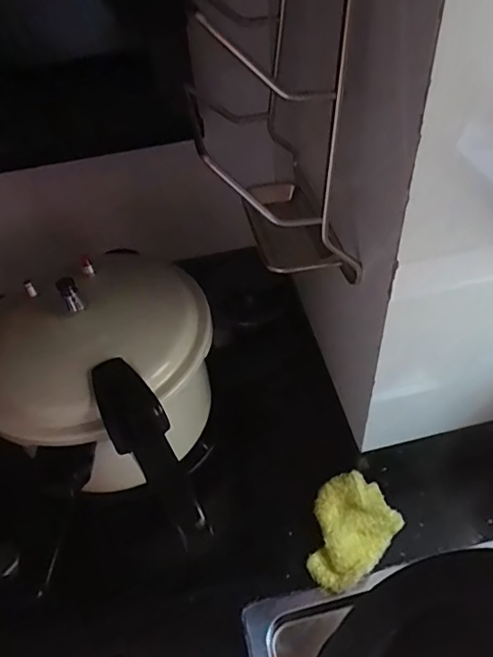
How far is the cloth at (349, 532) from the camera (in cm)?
62.8
